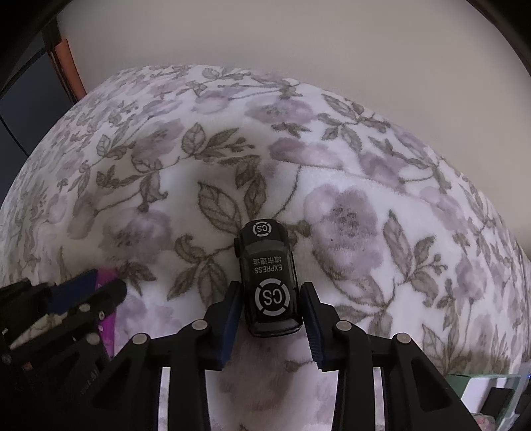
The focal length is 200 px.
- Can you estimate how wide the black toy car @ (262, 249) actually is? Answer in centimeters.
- about 2.9 centimeters
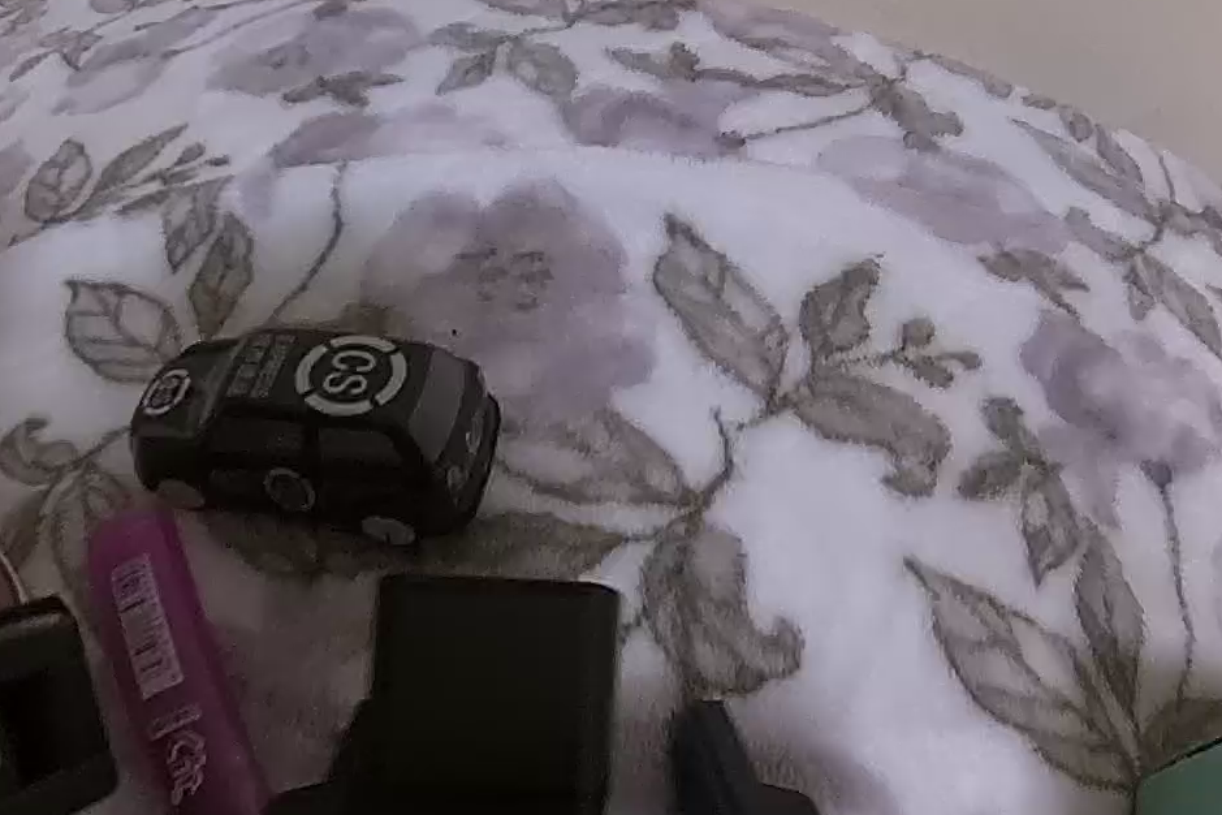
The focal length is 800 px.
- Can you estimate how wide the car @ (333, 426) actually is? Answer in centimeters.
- about 3.4 centimeters
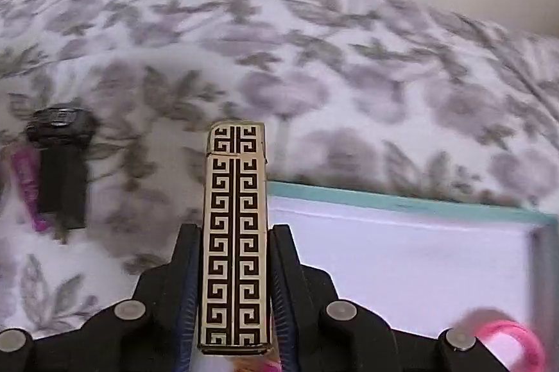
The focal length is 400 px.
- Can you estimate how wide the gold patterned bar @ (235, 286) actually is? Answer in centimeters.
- about 1.9 centimeters
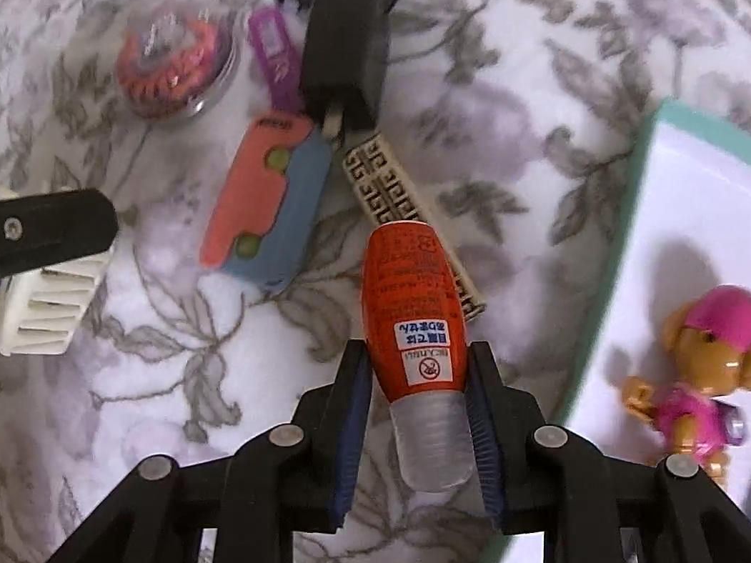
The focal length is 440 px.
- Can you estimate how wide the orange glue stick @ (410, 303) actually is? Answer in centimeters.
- about 2.5 centimeters
